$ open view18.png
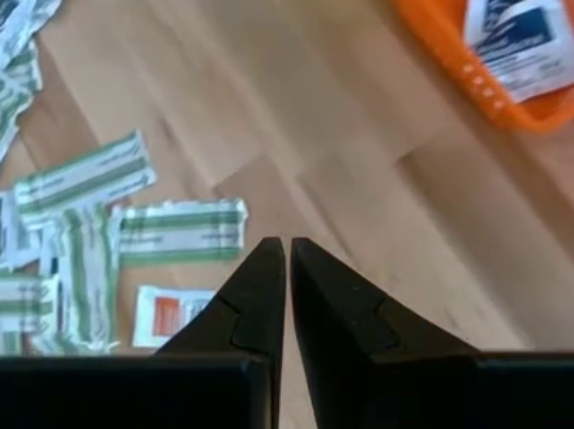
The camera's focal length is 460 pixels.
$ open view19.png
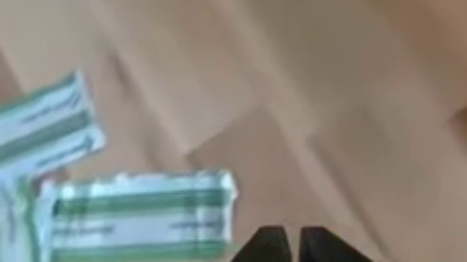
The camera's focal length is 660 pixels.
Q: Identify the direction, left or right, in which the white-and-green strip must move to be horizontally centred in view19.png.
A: right
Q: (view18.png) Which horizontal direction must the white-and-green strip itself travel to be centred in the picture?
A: right
